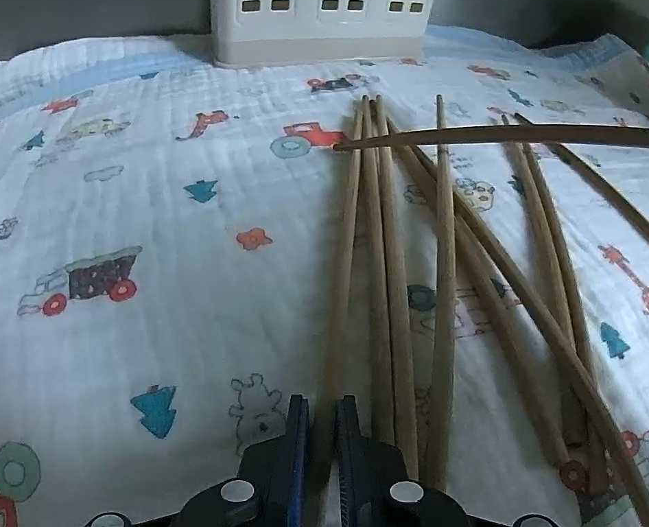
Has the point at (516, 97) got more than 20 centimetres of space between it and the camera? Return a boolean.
true
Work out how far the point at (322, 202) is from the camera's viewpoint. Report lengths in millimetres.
195 millimetres
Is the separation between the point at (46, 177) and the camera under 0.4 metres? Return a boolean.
true
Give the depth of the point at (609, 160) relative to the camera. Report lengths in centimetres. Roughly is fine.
27 centimetres
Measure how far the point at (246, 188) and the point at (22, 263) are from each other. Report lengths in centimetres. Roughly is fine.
11 centimetres
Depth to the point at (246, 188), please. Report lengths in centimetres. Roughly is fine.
20 centimetres
